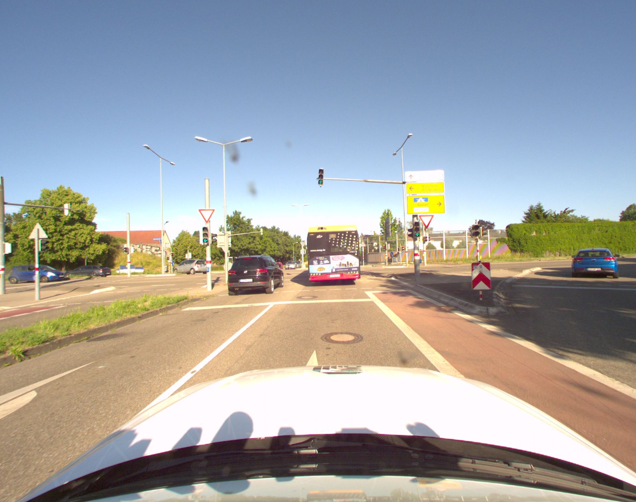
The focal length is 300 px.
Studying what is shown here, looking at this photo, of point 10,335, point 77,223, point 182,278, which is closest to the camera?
point 10,335

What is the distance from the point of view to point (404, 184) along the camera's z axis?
607 inches

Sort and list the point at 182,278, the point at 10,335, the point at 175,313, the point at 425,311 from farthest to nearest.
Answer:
the point at 182,278 > the point at 175,313 > the point at 425,311 > the point at 10,335

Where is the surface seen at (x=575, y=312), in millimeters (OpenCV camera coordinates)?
(6379, 1494, 7038)

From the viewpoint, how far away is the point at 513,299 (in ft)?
29.7

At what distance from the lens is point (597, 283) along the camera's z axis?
39.2 feet

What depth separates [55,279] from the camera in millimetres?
27267

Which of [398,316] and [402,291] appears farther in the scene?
[402,291]

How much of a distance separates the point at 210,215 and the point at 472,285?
40.2 ft

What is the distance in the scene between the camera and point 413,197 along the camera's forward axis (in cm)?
1537

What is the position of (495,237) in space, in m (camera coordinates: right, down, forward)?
(29.92, -2.21, 48.65)

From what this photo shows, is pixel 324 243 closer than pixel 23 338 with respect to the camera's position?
No

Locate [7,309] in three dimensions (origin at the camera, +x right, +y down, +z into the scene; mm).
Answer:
(-12289, 2304, 12505)

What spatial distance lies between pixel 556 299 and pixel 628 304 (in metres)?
1.58

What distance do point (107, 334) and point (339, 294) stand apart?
281 inches

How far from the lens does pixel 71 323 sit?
277 inches

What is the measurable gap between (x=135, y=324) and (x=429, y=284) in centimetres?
1062

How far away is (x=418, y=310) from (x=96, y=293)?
57.9 ft

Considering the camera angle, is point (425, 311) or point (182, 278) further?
point (182, 278)

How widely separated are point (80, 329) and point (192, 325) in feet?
7.25

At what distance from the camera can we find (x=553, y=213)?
57.8 metres

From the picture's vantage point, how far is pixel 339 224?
1426 centimetres

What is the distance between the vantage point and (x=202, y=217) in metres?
15.2
